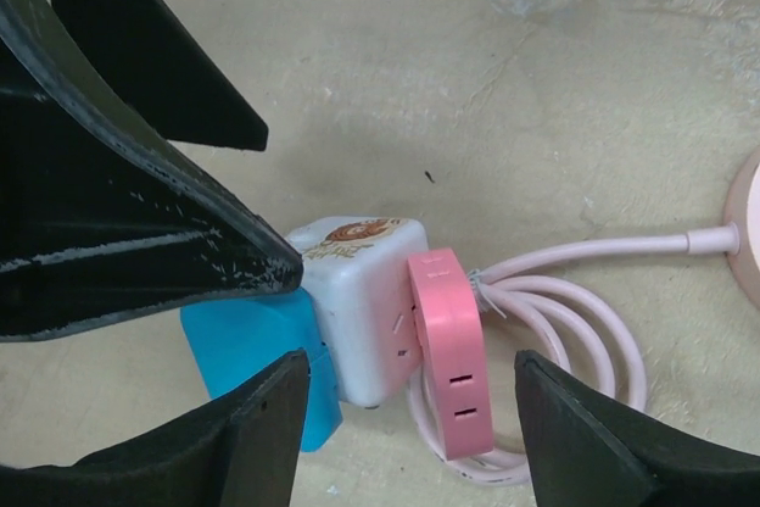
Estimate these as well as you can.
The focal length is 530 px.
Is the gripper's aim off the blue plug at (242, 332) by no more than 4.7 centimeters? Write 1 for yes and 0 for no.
0
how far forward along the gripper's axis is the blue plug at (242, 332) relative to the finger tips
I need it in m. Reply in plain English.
Depth-wise, along the approach, the blue plug at (242, 332) lies in front of the fingers by 0.027 meters.
